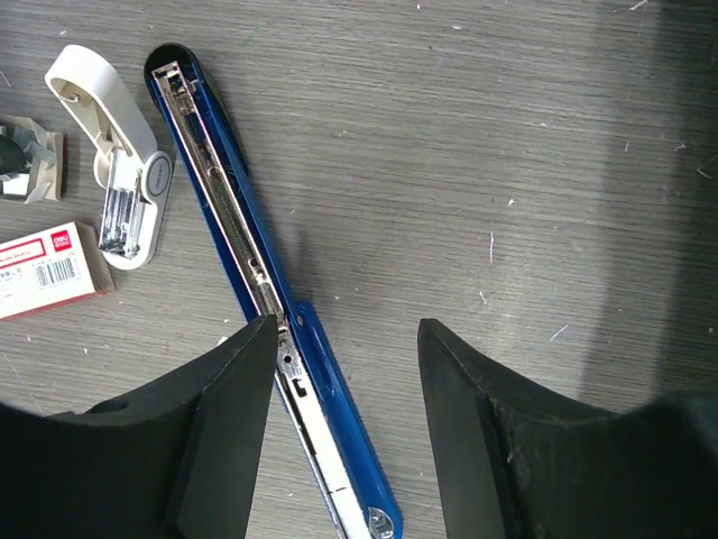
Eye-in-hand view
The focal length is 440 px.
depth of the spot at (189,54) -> Roughly 0.202 meters.
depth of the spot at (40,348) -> Roughly 0.253 meters.
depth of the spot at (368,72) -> Roughly 0.222 meters.
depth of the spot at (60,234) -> Roughly 0.226 meters.
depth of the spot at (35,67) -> Roughly 0.232 meters.
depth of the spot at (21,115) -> Roughly 0.236 meters.
